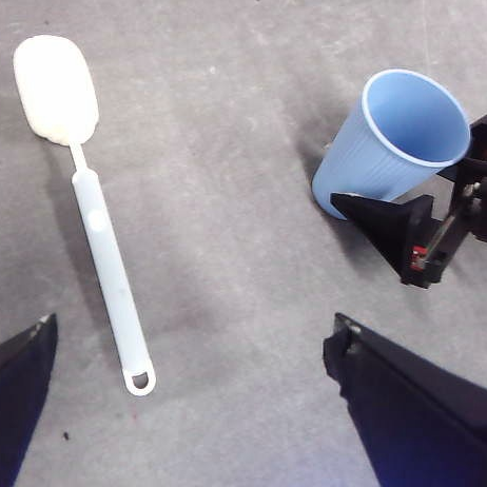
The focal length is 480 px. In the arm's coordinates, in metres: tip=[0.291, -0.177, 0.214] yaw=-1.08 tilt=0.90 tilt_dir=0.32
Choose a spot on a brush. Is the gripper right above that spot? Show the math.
Brush: pixel (102, 266)
Where the gripper would land: (129, 432)
Error right in the picture ≈ -0.028 m
Error up in the picture ≈ 0.103 m
Picture right, in the arm's axes = (cos(yaw), sin(yaw)) = (cos(-1.08), sin(-1.08)) = (0.471, -0.882)
Picture up, in the arm's axes = (-sin(yaw), cos(yaw)) = (0.882, 0.471)
Move = error right * picture right + error up * picture up = -0.028 * (0.471, -0.882) + 0.103 * (0.882, 0.471) = (0.078, 0.073) m
Target = tip + move = (0.291, -0.177) + (0.078, 0.073) = (0.369, -0.104) m
Length of the move = sqrt(0.078^2 + 0.073^2) = 0.107 m
Lined up (within 0.02 m)? 0.107 >= 0.02, so no
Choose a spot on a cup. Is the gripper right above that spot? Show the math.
Cup: pixel (396, 129)
Where the gripper would land: (129, 432)
Error right in the picture ≈ 0.193 m
Error up in the picture ≈ 0.222 m
Picture right, in the arm's axes = (cos(yaw), sin(yaw)) = (cos(-1.08), sin(-1.08)) = (0.471, -0.882)
Picture up, in the arm's axes = (-sin(yaw), cos(yaw)) = (0.882, 0.471)
Move = error right * picture right + error up * picture up = 0.193 * (0.471, -0.882) + 0.222 * (0.882, 0.471) = (0.287, -0.066) m
Target = tip + move = (0.291, -0.177) + (0.287, -0.066) = (0.578, -0.243) m
Length of the move = sqrt(0.287^2 + (-0.066)^2) = 0.294 m
Lined up (within 0.02 m)? 0.294 >= 0.02, so no
